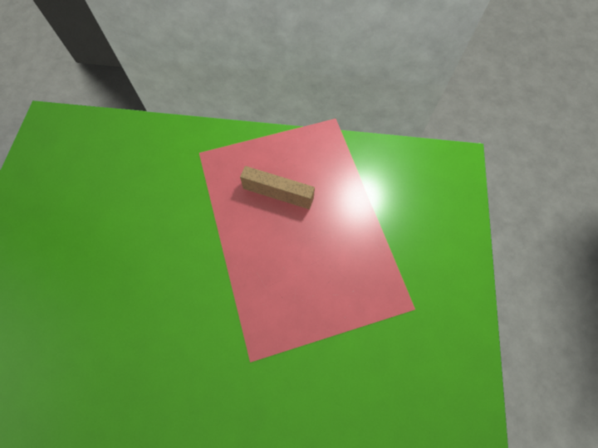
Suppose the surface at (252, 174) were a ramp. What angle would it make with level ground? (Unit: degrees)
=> 1 deg.
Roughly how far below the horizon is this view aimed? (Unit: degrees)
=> 68 deg.
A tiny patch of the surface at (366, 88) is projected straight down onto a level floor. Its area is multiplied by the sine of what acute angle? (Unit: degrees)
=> 0 deg.
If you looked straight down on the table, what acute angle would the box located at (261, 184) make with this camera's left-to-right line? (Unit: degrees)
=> 19 deg.
